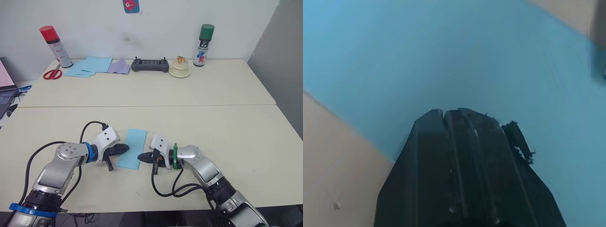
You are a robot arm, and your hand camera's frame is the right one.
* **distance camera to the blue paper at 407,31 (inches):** 4
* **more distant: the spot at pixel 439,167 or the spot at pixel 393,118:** spot at pixel 393,118
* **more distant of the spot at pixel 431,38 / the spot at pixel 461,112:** spot at pixel 431,38
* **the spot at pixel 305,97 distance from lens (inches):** 4
